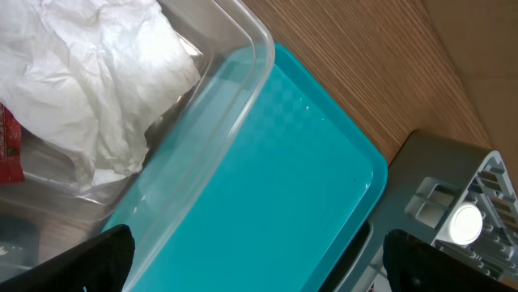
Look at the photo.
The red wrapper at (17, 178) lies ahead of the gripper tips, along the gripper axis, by 63 mm.
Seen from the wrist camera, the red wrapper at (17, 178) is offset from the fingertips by 147 mm left.
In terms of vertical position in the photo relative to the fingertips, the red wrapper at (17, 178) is further up.
